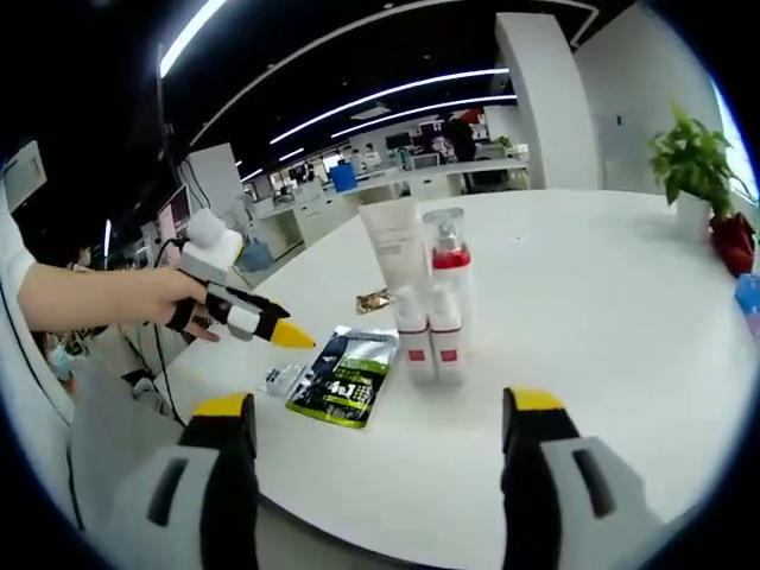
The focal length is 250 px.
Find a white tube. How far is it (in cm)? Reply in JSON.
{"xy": [392, 222], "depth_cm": 22.6}
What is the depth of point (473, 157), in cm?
312.6
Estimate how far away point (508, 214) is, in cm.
67.2
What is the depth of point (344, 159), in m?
5.116
